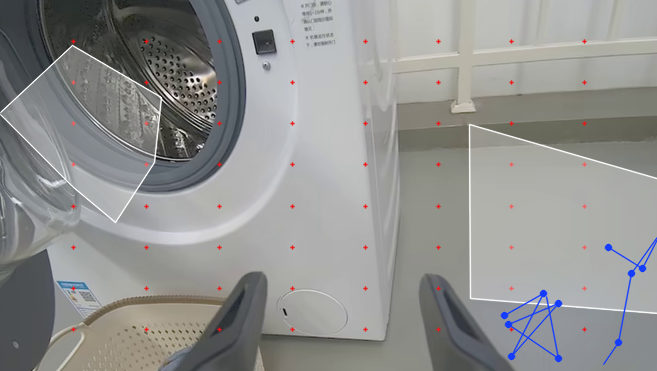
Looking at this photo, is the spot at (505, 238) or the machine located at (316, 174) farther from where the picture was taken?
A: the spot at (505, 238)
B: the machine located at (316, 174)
A
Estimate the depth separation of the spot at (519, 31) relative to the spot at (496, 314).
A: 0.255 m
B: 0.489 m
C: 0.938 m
B
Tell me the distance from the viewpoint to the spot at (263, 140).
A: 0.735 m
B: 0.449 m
B
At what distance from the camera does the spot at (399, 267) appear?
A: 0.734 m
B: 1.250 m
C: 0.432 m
A
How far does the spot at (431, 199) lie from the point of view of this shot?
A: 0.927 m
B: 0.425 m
A
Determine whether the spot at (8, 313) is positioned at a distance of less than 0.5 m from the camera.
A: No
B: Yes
B
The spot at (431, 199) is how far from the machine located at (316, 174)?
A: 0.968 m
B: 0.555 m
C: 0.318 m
B
